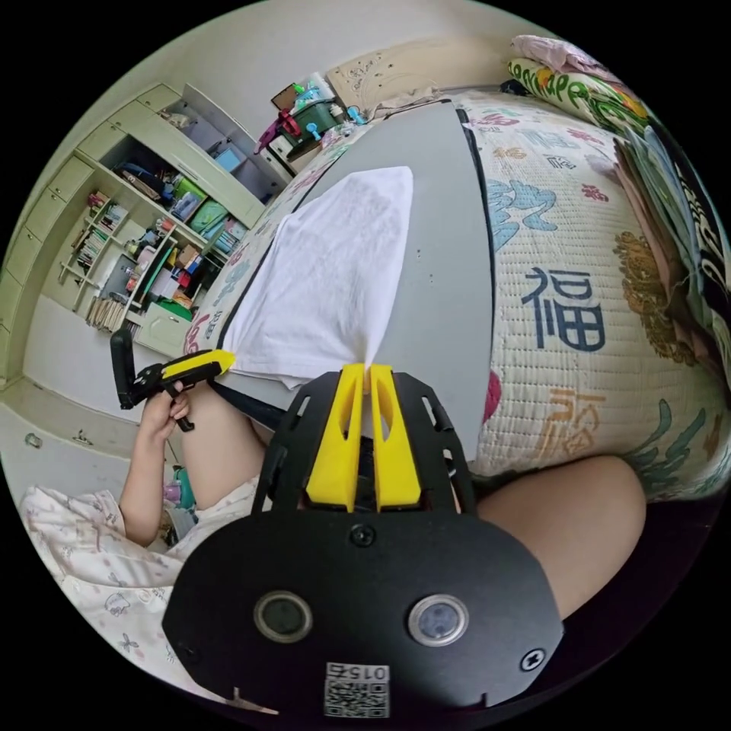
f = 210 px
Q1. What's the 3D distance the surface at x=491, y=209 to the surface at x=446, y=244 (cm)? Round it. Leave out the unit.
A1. 12

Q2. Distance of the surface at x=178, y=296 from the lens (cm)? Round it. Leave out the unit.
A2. 202

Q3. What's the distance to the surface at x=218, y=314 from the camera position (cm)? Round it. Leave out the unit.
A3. 57

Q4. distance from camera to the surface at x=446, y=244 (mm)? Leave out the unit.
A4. 223

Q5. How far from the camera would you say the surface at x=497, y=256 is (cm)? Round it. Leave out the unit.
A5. 20

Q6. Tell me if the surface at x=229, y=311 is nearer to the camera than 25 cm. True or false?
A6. False

